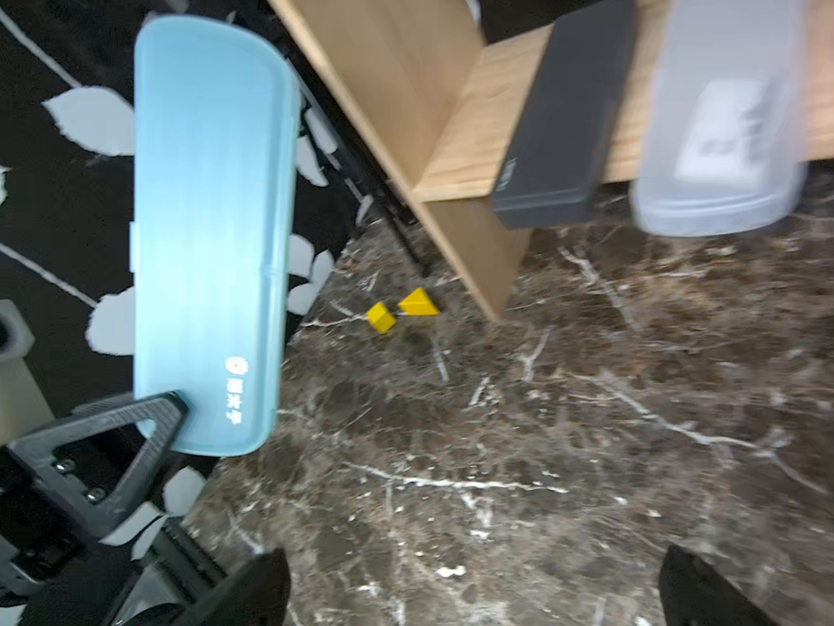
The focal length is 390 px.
Moving sideways at a steady speed, the black case located at (549, 176) would exit the picture quickest by heading which way, right or left?
A. right B. left
Answer:
A
Which half, bottom or top, does the black case located at (549, 176) occupy after the frame is given a three-quarter turn anticlockwise?
A. bottom B. top
Answer:
A
With pixel x increasing to the right, is the light blue case located at (215, 81)'s x-coordinate minus the image centre's x positive or negative?
A. negative B. positive
Answer:
A
